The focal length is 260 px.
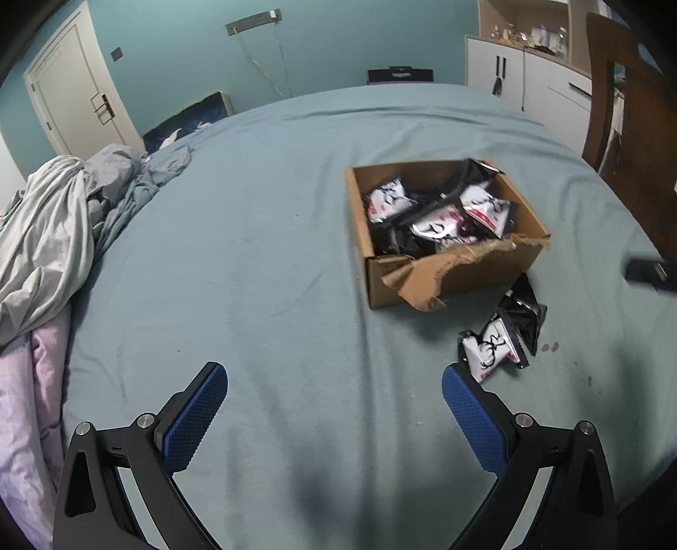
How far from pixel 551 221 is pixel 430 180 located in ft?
0.658

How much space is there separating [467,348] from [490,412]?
13.7 cm

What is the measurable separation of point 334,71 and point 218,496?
1840 mm

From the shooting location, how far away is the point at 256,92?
4.123 ft

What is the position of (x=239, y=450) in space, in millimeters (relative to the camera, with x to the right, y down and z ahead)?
(-82, 139, 182)

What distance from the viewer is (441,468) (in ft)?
0.515

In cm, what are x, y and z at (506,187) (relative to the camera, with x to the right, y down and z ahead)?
(17.8, -10.5, 21.5)

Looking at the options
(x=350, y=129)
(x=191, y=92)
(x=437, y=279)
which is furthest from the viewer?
(x=191, y=92)

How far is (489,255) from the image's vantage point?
7.10 inches

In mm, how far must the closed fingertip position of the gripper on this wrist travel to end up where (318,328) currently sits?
108

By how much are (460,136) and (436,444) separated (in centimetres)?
51.3

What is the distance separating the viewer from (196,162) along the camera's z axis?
0.523 m

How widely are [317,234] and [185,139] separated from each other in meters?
0.775

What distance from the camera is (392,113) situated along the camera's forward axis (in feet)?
1.617

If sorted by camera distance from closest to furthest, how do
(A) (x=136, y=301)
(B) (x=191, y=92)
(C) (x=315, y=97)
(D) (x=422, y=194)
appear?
(D) (x=422, y=194), (A) (x=136, y=301), (C) (x=315, y=97), (B) (x=191, y=92)

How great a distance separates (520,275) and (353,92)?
2.410 ft

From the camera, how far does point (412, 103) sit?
528mm

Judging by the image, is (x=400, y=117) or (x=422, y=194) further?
(x=400, y=117)

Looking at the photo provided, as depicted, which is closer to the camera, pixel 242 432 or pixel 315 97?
pixel 242 432

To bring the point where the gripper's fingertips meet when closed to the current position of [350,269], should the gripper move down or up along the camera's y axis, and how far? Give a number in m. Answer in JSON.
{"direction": "up", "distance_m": 0.054}

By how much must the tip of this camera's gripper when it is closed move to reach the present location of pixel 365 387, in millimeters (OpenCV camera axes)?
(25, 46, 73)

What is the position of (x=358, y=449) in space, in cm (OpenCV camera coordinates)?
(1.8, 12.5, 17.6)

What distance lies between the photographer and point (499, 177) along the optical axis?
0.221 metres

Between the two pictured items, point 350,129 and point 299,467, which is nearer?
point 299,467

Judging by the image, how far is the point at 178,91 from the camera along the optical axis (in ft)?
3.613

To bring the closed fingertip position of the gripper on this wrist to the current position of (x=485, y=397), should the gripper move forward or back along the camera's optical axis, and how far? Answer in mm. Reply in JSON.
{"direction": "back", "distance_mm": 53}

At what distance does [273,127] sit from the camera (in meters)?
0.549
